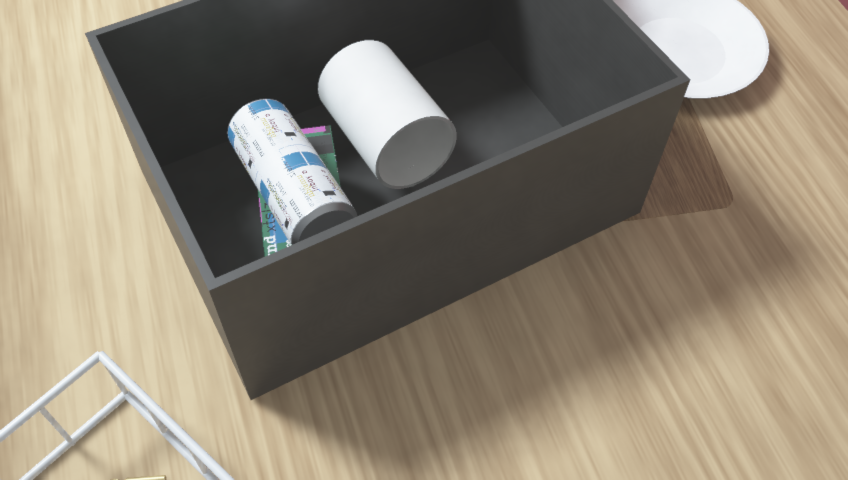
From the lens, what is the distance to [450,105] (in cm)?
85.1

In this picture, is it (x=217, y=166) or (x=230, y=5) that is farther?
(x=217, y=166)

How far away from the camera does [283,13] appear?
73.8 centimetres

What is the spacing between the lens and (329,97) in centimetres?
74.2

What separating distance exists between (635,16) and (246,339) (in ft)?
1.831

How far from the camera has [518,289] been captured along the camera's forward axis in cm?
73.9

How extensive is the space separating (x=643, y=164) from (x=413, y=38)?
0.877ft

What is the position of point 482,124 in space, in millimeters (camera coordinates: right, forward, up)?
(57, 838, 112)

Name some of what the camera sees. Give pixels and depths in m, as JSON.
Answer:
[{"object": "mug", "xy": [383, 110], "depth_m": 0.696}]

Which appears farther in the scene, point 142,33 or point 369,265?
point 142,33

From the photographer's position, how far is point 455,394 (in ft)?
2.248

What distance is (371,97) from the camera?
2.318ft

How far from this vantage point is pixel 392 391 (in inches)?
27.00

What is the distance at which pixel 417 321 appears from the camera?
0.721 meters

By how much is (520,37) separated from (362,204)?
0.751ft

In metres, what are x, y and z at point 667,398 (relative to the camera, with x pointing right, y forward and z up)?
(0.193, 0.686, -0.126)

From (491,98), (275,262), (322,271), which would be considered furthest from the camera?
(491,98)

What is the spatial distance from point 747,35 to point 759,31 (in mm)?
12
